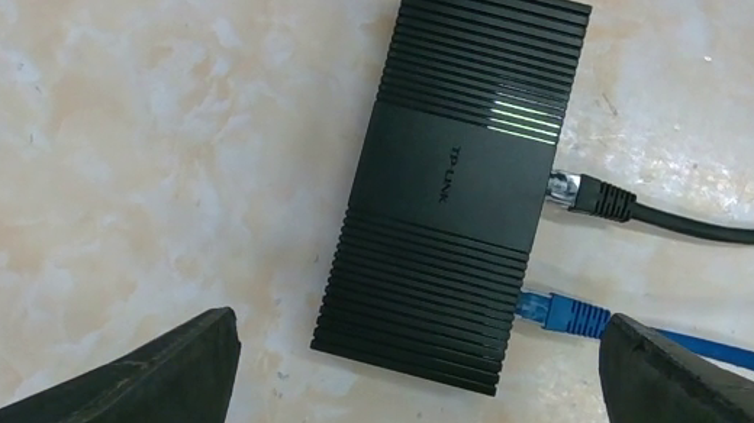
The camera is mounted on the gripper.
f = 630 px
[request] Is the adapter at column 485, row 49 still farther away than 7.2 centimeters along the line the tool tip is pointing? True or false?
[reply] true
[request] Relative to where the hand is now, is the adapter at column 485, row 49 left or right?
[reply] right
